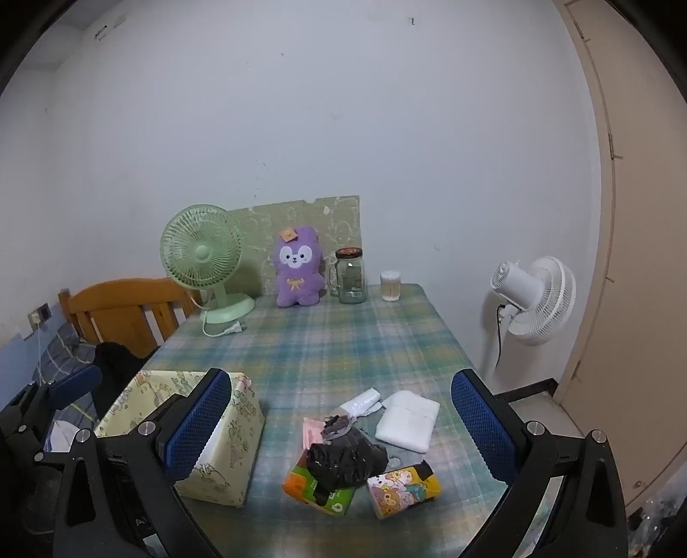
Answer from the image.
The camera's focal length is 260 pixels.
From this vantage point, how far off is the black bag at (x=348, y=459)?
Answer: ~231 millimeters
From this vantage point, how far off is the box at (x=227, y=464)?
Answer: ~219 millimeters
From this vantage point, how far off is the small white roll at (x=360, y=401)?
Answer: ~369 millimeters
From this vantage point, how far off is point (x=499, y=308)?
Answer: ~701 millimeters
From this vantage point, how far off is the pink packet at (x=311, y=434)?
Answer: ~302 millimeters
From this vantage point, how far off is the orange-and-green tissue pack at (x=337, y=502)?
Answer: ~214 millimeters
